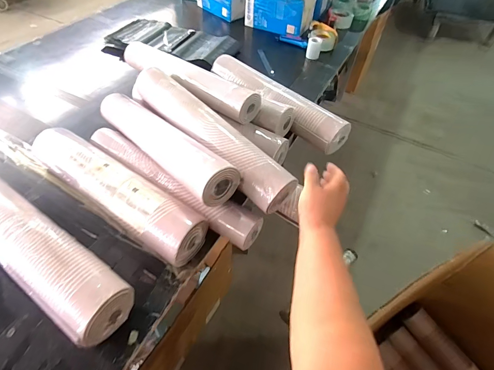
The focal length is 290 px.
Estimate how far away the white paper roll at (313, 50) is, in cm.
116.2
